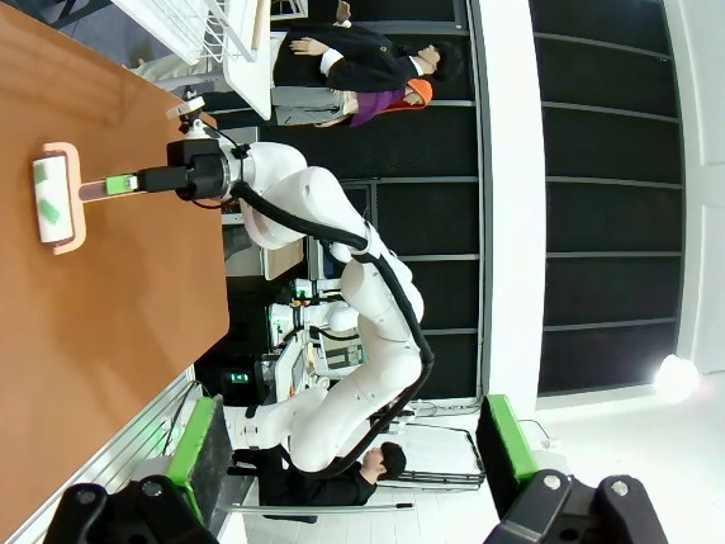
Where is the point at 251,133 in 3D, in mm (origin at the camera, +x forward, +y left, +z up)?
(2743, 692, 870)

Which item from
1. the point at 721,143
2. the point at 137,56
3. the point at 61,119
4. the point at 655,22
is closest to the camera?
the point at 61,119

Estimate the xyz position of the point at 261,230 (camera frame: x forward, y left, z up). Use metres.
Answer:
(0.703, 0.157, 0.066)

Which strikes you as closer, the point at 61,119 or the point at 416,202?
the point at 61,119

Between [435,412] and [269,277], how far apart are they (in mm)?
2499

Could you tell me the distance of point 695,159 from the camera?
10.622ft

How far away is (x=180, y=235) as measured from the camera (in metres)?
0.937

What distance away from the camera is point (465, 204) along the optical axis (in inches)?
142.56

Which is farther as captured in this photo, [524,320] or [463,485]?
[524,320]

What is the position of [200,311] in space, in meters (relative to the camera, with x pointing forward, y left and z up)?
(1.043, 0.383, -0.093)

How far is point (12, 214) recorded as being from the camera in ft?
1.343

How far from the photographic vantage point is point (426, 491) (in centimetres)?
291.8

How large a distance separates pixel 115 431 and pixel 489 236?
3211mm

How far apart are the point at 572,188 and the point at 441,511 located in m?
2.696

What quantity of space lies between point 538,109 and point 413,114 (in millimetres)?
991

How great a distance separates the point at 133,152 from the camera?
0.717m

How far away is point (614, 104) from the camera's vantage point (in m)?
3.386

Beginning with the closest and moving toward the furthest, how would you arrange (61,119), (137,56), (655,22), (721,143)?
(61,119) < (137,56) < (721,143) < (655,22)

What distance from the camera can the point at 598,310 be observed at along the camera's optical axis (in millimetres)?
3689

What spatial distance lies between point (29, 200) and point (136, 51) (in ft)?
6.460

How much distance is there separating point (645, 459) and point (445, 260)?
7.430ft

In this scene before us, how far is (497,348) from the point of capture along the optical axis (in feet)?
11.716

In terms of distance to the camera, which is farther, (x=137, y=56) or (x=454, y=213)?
(x=454, y=213)
